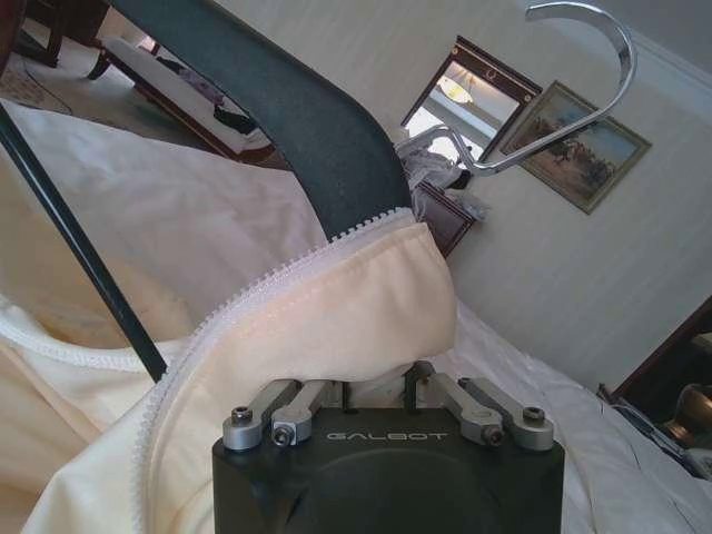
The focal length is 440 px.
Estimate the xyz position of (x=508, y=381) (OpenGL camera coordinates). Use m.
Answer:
(0.387, -0.273, -1.060)

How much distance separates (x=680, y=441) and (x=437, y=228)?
5.771 ft

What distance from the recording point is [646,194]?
3079mm

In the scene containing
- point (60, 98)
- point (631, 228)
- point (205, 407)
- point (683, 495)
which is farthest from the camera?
point (631, 228)

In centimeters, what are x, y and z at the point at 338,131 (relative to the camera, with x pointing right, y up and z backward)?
(-0.4, 4.9, -15.4)

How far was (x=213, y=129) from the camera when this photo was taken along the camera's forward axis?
3.145m

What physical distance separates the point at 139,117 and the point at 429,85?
2298 millimetres

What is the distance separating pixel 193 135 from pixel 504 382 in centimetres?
372.9

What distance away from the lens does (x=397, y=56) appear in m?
3.490

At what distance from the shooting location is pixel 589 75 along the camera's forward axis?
311.8 centimetres

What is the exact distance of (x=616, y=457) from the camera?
83.6 centimetres

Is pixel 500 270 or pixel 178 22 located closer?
pixel 178 22

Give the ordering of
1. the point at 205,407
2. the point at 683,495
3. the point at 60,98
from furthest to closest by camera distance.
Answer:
the point at 60,98 → the point at 683,495 → the point at 205,407

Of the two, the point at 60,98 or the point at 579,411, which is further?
the point at 60,98

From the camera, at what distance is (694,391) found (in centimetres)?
198.1

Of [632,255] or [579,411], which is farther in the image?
[632,255]

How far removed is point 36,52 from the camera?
2.958m

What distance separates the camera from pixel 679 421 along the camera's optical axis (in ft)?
6.594

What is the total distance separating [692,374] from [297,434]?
12.351ft

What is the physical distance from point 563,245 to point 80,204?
11.042ft

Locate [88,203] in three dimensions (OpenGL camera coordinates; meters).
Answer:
(-0.316, 0.080, -0.522)

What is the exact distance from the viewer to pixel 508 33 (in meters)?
3.243

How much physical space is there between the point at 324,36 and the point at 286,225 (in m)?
3.281
